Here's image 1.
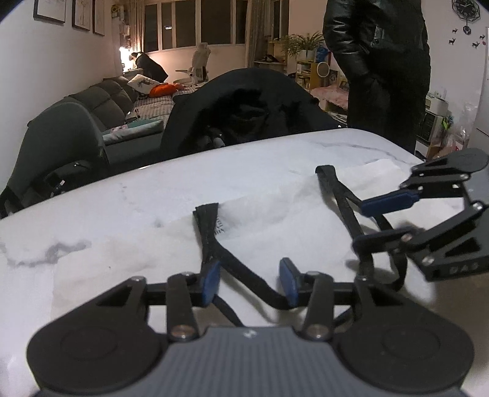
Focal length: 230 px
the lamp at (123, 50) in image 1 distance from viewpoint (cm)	264.4
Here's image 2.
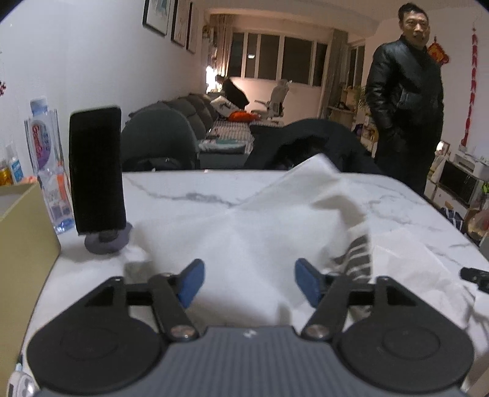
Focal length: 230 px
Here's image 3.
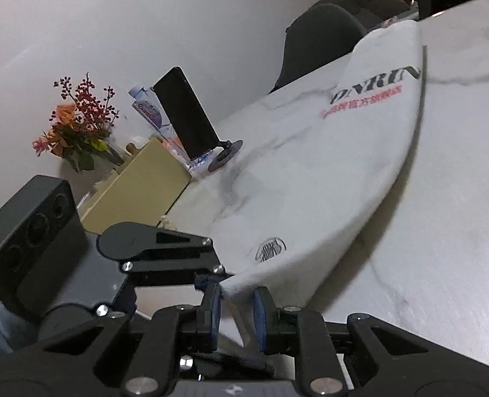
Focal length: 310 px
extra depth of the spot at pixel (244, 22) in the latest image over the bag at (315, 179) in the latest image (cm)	102.9
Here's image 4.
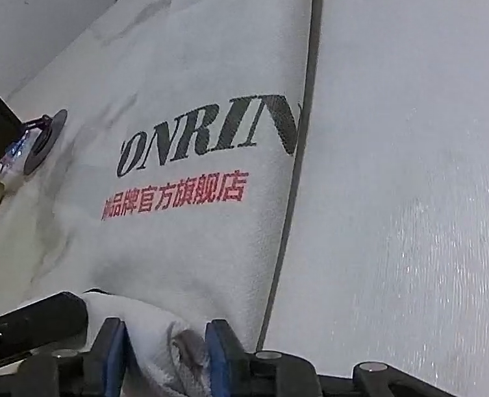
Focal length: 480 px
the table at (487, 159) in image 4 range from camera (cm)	13.6
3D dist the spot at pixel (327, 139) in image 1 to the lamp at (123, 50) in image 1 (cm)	408.1
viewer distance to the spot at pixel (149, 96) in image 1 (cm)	254.6
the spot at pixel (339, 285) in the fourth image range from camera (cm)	15.5
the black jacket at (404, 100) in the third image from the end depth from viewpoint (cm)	86.1
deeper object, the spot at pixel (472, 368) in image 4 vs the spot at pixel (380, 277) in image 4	spot at pixel (380, 277) in image 4
